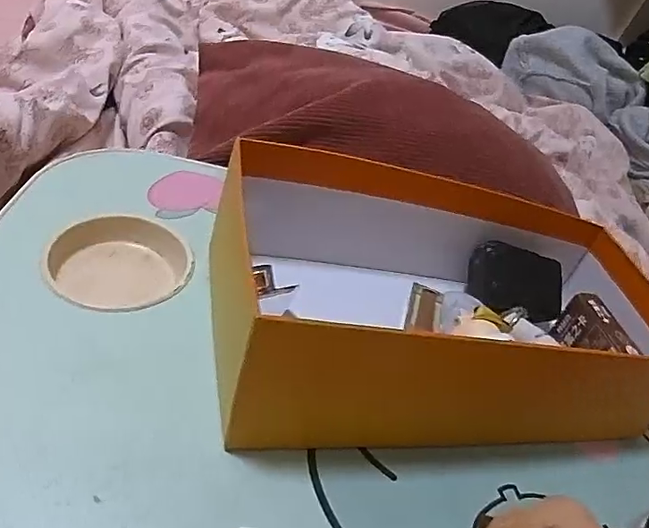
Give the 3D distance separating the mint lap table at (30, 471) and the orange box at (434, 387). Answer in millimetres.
Approximately 151 millimetres.

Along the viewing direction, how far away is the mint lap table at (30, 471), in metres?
Roughly 0.163 metres from the viewpoint.

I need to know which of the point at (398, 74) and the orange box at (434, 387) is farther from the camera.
Looks like the point at (398, 74).

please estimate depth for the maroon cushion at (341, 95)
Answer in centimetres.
Estimated at 38.4 centimetres.

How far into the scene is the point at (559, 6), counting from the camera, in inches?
Looks like 49.2 inches.

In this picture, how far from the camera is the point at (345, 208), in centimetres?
28.8 centimetres, roughly.

